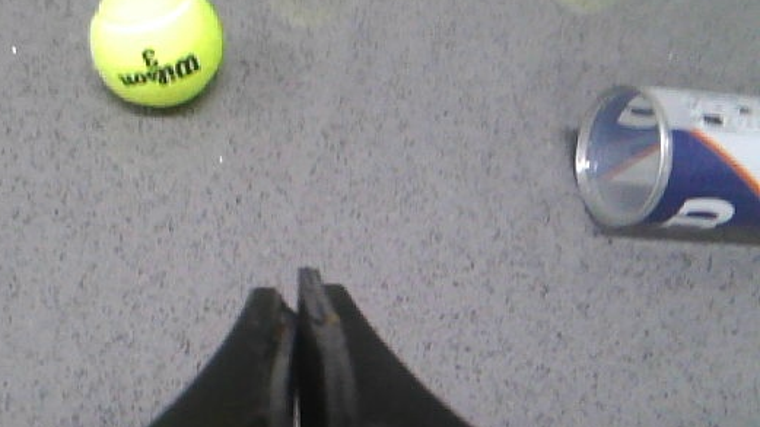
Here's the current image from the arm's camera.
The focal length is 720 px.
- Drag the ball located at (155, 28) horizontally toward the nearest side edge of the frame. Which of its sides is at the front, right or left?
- Left
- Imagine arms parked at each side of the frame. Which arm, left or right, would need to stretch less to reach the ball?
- Left
